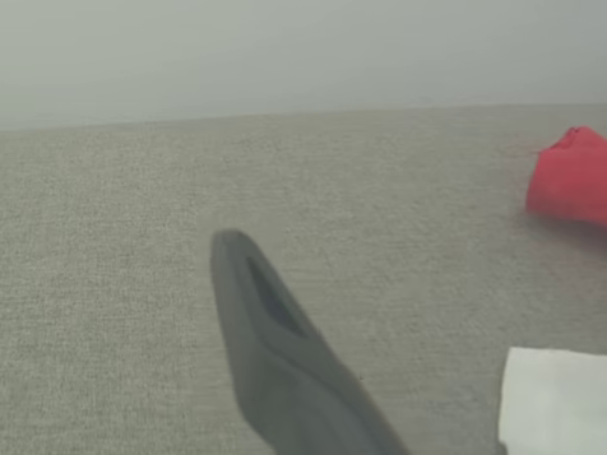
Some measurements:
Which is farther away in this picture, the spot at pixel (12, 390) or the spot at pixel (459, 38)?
spot at pixel (459, 38)
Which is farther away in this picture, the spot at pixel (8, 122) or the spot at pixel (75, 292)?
spot at pixel (8, 122)
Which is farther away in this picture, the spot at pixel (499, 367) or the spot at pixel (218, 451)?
spot at pixel (499, 367)
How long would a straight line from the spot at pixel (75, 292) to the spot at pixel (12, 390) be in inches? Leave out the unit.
2.2
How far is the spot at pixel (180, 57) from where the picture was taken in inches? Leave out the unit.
22.6
